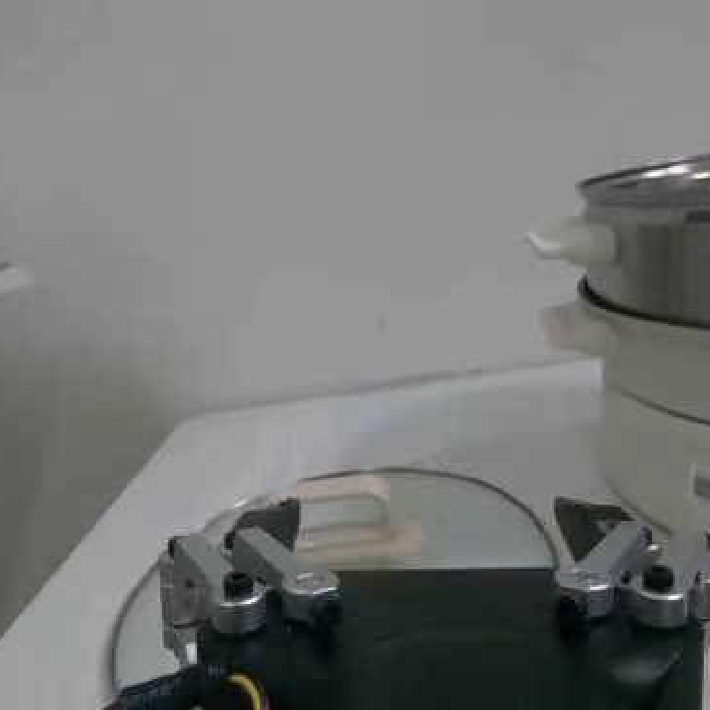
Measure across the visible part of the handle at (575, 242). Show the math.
True size ≈ 5.2 cm
Opposite edges: (527, 242), (614, 242)
Apparent size = 614 - 527 = 87 px
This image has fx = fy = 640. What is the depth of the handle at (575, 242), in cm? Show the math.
Depth = focal length · true size / apparent size = 640 · 5.2 / 87 = 38.3 cm
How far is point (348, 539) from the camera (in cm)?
39.7
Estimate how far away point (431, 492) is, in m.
0.501
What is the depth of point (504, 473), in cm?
51.8
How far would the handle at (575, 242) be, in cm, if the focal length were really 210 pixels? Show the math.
Depth = focal length · true size / apparent size = 210 · 5.2 / 87 = 12.6 cm
